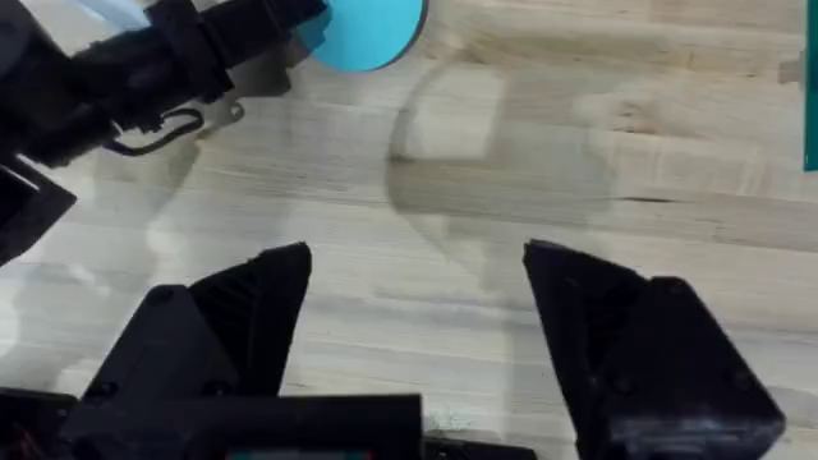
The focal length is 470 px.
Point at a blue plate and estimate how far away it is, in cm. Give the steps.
Position in the image: (364, 30)
Opposite edges: (325, 35), (417, 35)
Span in the image = 417 − 325 = 92 px
Actual span ≈ 7.7 cm
Depth = focal length × actual span ÷ span in the image = 470 × 7.7 ÷ 92 = 39.3 cm
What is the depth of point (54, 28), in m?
0.415
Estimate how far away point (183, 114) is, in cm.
42.5
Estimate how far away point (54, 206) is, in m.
0.301
